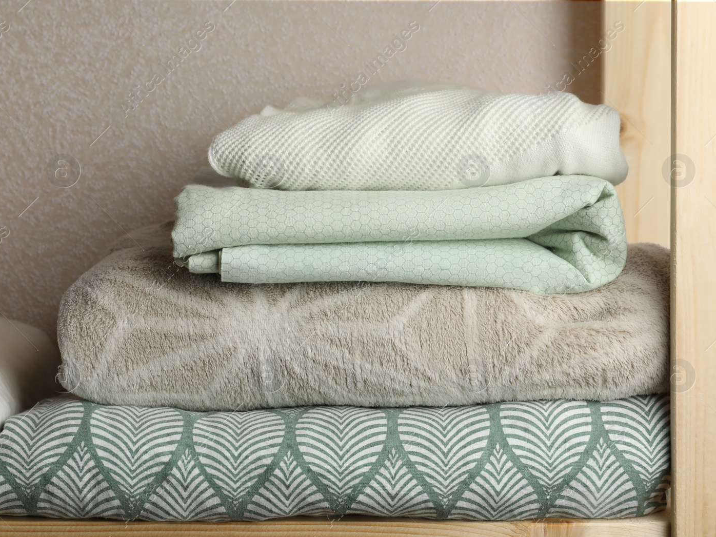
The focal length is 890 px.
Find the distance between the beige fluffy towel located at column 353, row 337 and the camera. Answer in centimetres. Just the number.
54.4

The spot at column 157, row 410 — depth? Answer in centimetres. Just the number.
55.6

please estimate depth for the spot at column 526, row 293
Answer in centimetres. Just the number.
55.7

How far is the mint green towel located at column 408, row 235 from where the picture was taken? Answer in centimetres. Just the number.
54.4

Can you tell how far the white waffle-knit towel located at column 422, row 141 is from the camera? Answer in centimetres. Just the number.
56.4

